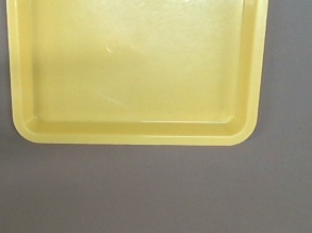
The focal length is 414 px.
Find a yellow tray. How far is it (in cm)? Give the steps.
Position in the image: (133, 137)
Endpoints: (8, 43), (264, 43)
Span in pixels = 264 - 8 = 256 px
Real span ≈ 33.3 cm
Depth = focal length * real span / span in pixels = 414 * 33.3 / 256 = 53.9 cm
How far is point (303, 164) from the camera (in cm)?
58.7
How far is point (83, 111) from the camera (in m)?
0.591
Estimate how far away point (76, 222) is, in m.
0.632
